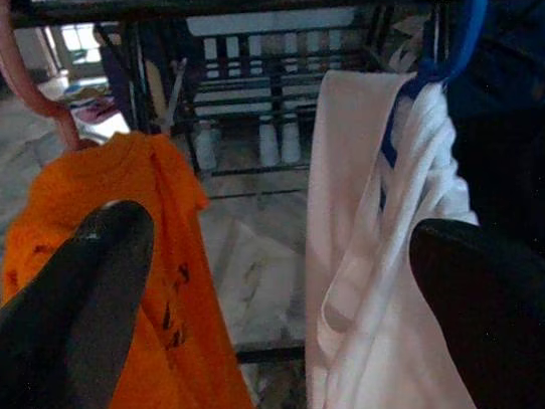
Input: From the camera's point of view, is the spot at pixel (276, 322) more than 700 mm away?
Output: yes
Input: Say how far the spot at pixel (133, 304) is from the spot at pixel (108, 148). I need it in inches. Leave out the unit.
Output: 7
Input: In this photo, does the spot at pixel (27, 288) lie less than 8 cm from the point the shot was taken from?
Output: yes
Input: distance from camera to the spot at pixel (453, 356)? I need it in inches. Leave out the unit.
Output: 3
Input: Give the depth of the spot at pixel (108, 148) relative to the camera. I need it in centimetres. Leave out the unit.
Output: 24
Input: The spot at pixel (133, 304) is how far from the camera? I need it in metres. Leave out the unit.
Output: 0.09
